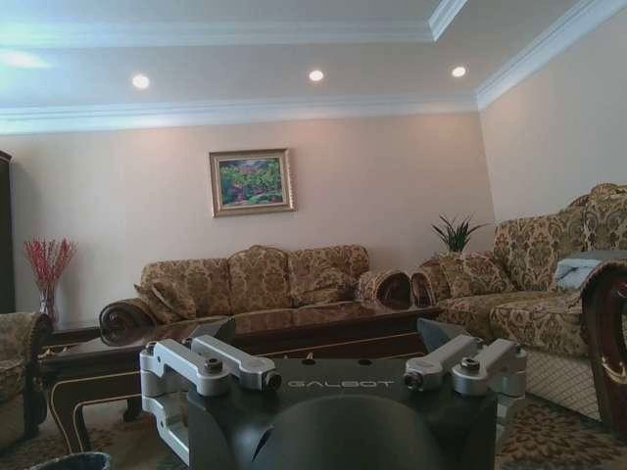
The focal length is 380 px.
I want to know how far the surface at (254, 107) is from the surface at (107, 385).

9.5 ft.

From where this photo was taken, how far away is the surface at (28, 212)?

10.9 ft.

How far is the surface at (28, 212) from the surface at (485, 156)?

14.5 ft.

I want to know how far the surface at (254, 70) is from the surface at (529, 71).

7.9 ft.

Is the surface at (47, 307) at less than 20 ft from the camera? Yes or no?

Yes.

